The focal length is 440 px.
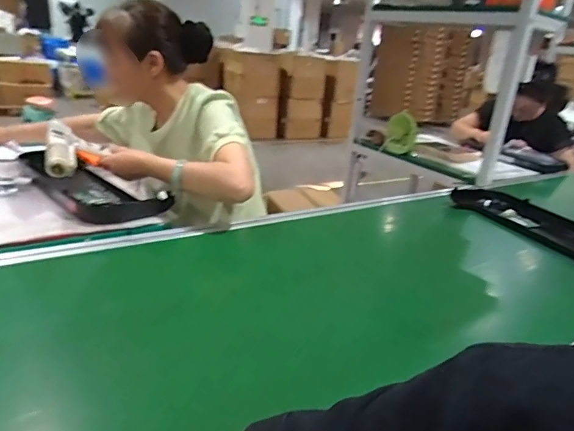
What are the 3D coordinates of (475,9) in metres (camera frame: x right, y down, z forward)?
(0.696, -0.761, 1.588)

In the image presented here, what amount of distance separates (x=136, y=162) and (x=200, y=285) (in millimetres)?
311

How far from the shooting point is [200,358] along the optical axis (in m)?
0.807

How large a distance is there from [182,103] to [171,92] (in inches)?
1.44

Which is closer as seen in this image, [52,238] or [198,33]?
[52,238]

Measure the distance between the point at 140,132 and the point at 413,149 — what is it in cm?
127.9

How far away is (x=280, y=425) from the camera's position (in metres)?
0.300

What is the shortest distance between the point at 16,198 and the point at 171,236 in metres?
0.360

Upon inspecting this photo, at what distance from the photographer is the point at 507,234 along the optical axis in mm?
1112

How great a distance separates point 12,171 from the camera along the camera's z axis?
3.817ft

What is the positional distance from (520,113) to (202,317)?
6.082ft

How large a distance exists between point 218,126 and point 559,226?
0.936 metres

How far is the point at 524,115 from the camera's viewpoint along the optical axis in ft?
6.627

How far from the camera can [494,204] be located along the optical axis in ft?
4.352

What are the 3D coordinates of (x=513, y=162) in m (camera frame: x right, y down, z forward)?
(1.014, -0.239, 1.915)

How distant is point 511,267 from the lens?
918 mm

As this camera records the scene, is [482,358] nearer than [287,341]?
Yes

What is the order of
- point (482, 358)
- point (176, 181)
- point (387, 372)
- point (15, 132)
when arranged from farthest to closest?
point (15, 132) → point (176, 181) → point (387, 372) → point (482, 358)

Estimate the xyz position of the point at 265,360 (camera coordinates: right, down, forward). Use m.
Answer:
(-0.040, 0.267, 0.817)

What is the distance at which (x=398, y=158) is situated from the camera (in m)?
2.021

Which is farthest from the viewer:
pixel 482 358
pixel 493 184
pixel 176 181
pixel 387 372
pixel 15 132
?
pixel 493 184

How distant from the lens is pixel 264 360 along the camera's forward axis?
32.17 inches

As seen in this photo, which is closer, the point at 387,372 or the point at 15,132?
the point at 387,372
